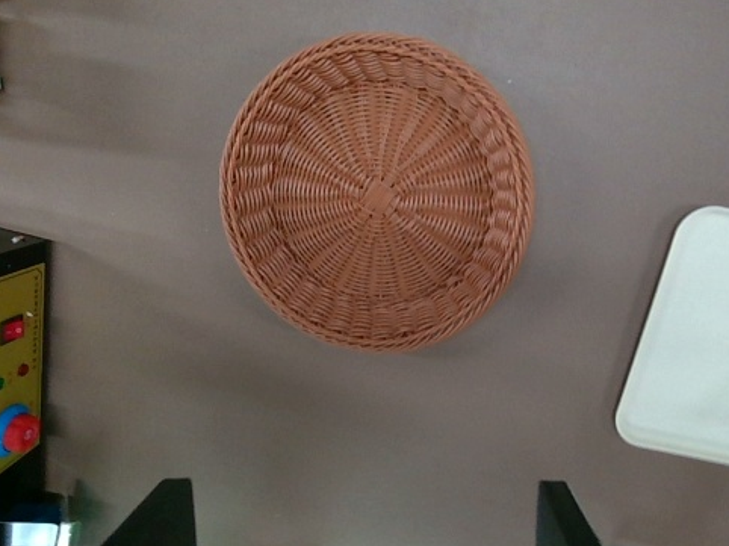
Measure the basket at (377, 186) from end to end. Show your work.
Real size: about 29.0 cm
Edge pixels: (377, 34), (377, 350)
Size in the image = 350 - 34 = 316 px
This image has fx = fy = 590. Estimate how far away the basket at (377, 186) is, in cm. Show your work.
Depth = focal length * real size / size in the image = 590 * 29.0 / 316 = 54.1 cm
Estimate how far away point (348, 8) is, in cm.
54.8
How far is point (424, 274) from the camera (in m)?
0.600
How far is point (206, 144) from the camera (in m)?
0.596
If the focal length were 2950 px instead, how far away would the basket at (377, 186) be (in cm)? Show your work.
Depth = focal length * real size / size in the image = 2950 * 29.0 / 316 = 270.7 cm
